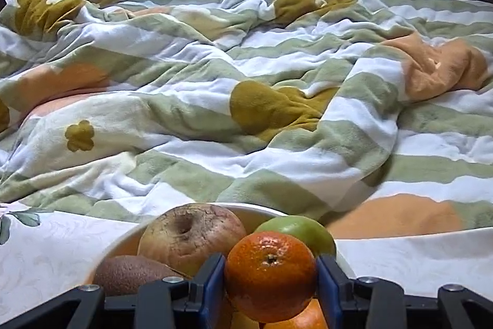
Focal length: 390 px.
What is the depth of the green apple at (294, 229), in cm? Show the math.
True size: about 4.1 cm
Opposite edges: (269, 219), (335, 246)
Apparent size = sqrt((335 - 269)^2 + (246 - 219)^2) = 71 px
Depth = focal length * true size / apparent size = 390 * 4.1 / 71 = 22.5 cm
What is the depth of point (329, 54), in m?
0.784
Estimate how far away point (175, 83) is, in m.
0.737
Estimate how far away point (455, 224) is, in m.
0.427
